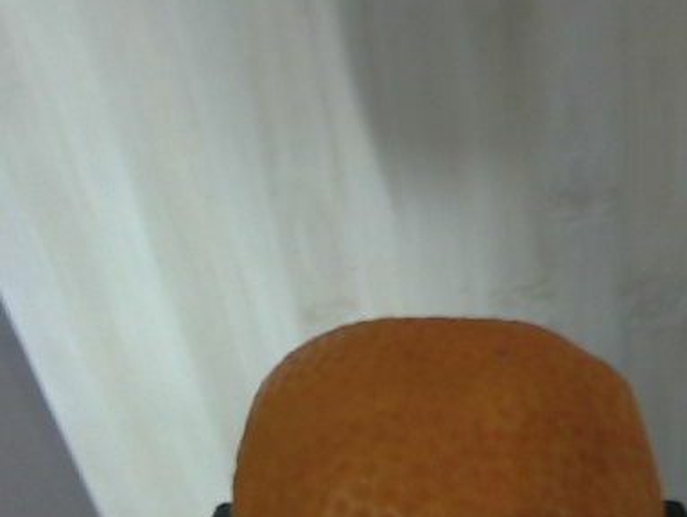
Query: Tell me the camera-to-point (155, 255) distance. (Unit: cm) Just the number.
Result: 26.1
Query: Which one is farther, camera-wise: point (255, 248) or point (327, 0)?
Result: point (255, 248)
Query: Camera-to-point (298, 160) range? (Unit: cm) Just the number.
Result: 24.0
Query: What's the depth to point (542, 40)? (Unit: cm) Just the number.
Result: 21.5
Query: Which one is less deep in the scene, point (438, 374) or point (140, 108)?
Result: point (438, 374)
